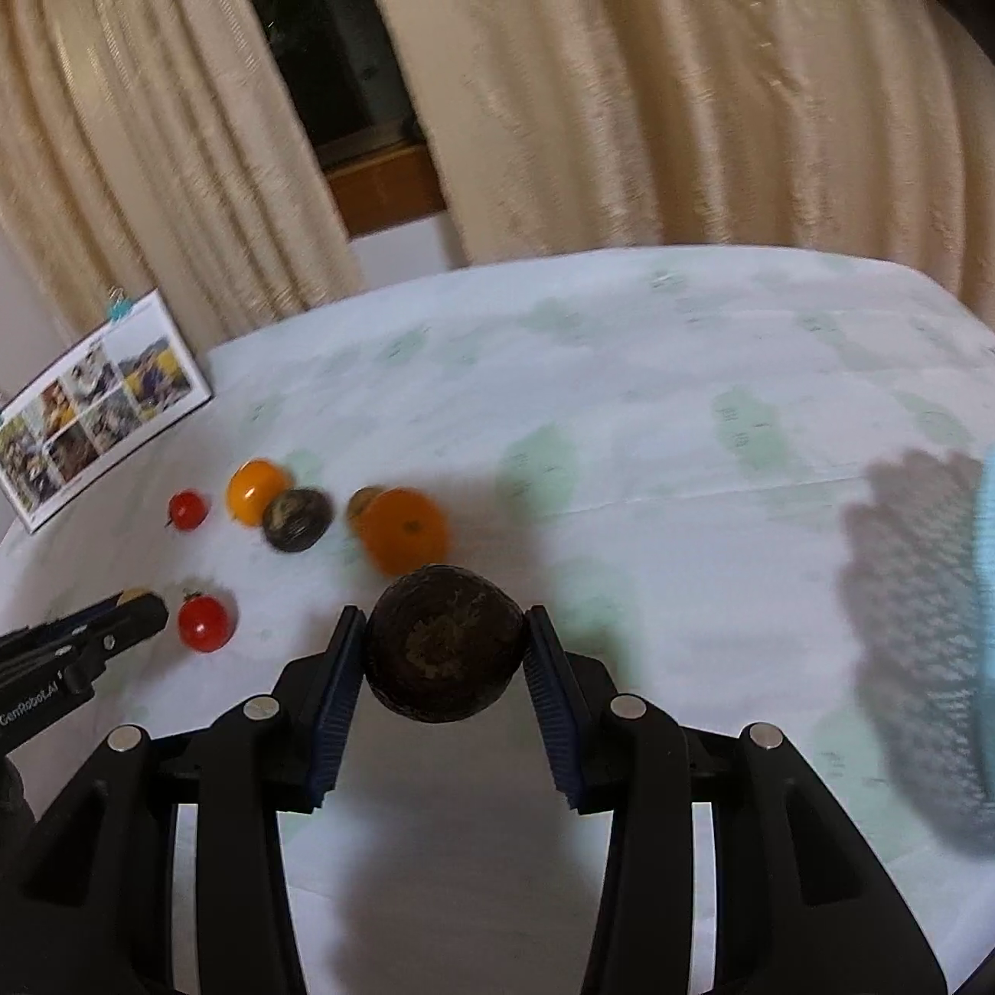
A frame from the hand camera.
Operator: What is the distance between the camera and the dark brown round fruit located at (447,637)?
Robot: 4.2 in
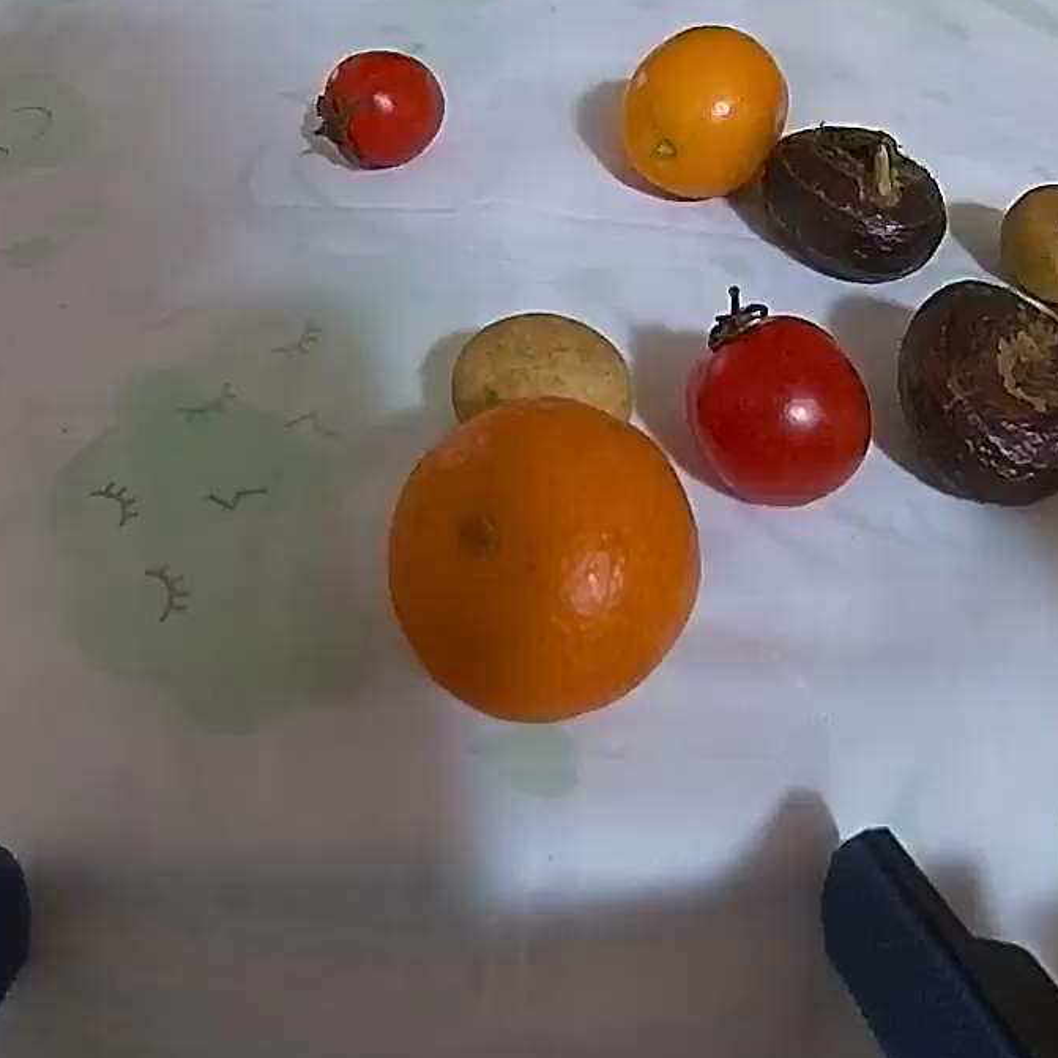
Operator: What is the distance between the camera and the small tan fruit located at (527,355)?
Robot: 5.5 in
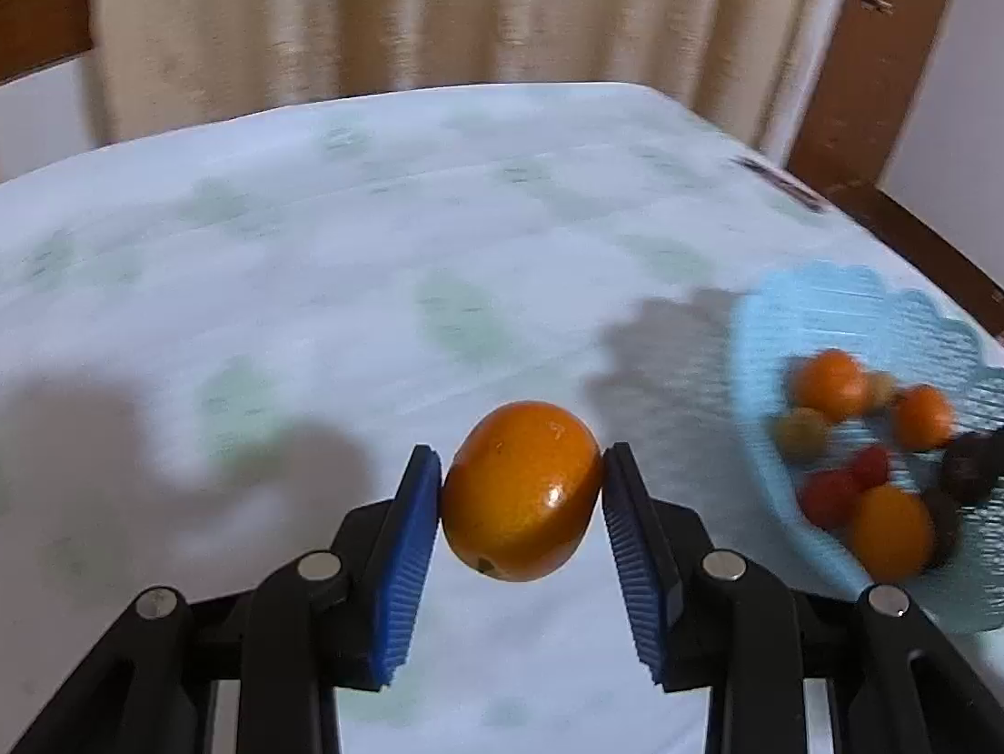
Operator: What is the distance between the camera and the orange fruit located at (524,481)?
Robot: 4.4 in
